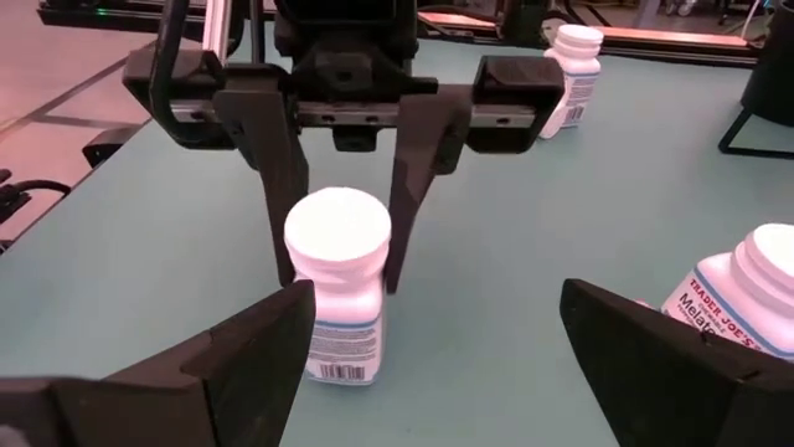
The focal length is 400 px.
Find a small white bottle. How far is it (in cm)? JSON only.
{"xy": [575, 50], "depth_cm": 34.8}
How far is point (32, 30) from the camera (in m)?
2.69
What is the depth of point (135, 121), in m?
1.94
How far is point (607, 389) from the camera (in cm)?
8.6
